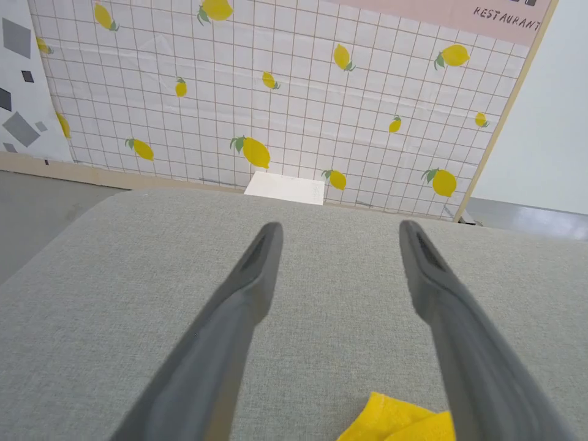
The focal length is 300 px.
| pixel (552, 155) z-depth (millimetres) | 960 |
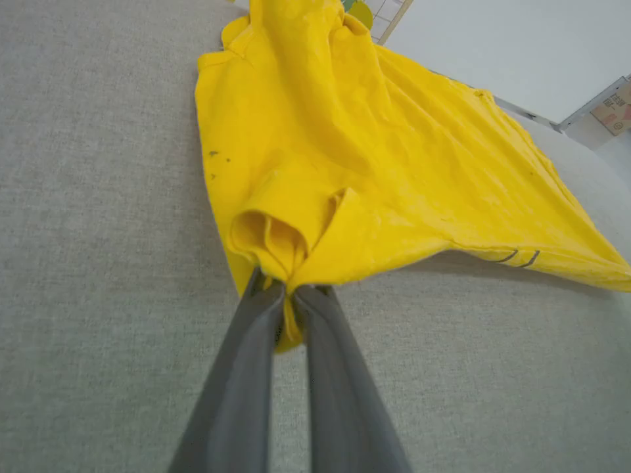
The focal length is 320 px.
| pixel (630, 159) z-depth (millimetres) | 2273 |
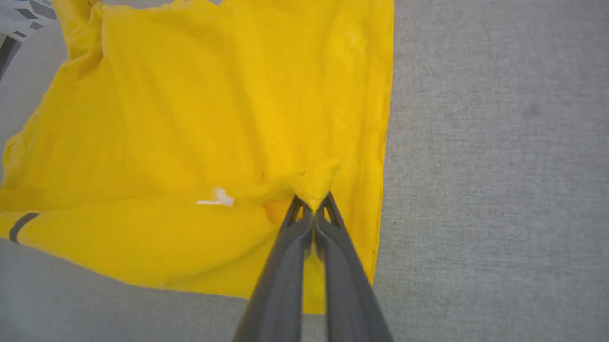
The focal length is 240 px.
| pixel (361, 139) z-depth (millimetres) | 152 |
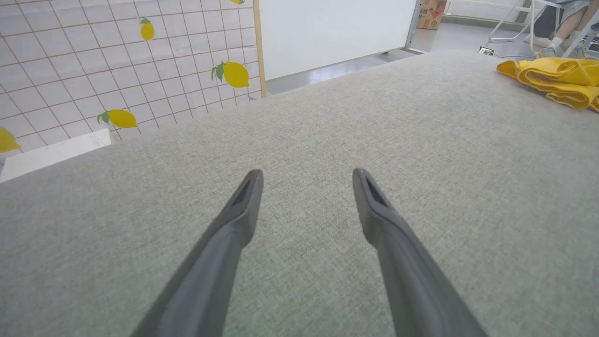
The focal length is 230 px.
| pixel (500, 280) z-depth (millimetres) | 104 |
